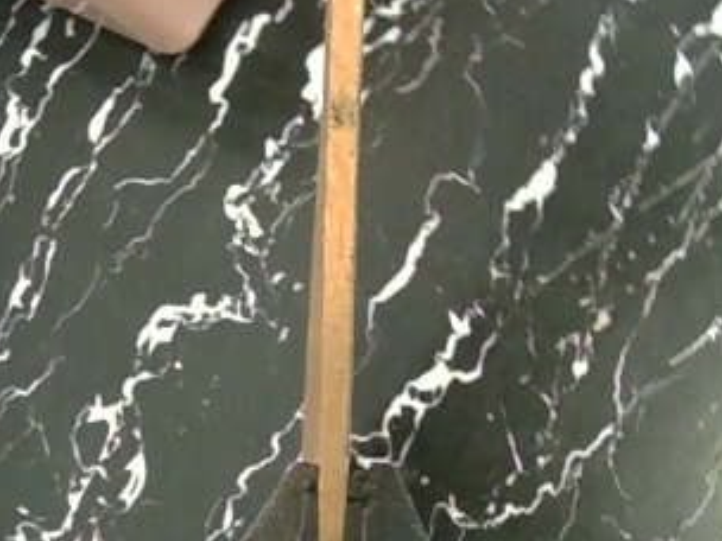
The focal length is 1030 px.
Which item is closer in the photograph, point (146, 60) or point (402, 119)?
point (402, 119)

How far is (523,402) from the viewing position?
0.432m

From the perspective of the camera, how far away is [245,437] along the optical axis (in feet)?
1.555

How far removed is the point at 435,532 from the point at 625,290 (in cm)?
13.0

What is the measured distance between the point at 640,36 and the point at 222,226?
21.5 cm

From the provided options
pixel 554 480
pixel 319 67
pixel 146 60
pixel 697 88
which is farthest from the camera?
pixel 146 60

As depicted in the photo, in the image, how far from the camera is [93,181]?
1.806ft

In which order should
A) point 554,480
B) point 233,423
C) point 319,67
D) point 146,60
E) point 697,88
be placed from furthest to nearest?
1. point 146,60
2. point 319,67
3. point 233,423
4. point 697,88
5. point 554,480

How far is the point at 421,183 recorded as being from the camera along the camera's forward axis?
0.481 m

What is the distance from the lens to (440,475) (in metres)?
0.436

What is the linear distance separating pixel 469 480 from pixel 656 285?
0.113m

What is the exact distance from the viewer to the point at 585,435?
41.8 centimetres

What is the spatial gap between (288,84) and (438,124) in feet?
0.278

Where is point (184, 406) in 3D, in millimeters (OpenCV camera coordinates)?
(-84, 66, 491)

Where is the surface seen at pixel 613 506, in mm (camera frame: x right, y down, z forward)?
(102, 95, 405)

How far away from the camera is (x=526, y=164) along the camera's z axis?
46.4cm

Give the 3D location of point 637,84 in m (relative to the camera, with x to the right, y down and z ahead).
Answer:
(0.122, -0.081, 0.456)

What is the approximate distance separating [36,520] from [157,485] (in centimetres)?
7.0

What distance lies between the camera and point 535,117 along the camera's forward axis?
47.0 cm

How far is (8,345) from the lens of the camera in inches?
21.27

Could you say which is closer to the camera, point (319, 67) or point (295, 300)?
point (295, 300)

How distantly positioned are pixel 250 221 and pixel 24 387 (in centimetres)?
14.6
